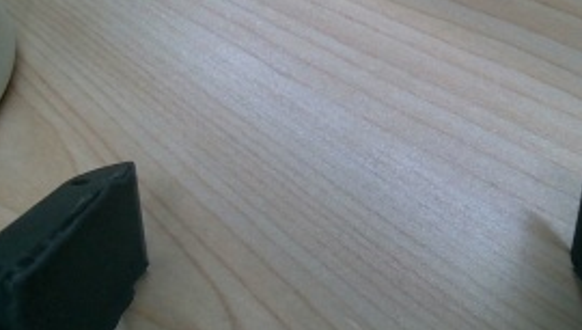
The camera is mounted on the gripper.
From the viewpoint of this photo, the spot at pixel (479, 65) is 12 centimetres away.
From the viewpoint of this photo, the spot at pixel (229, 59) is 12 centimetres away.
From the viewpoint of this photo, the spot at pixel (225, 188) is 11 centimetres away.
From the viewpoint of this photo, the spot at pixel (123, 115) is 12 centimetres away.
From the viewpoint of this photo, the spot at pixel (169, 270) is 10 centimetres away.
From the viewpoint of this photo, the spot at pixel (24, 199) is 11 centimetres away.
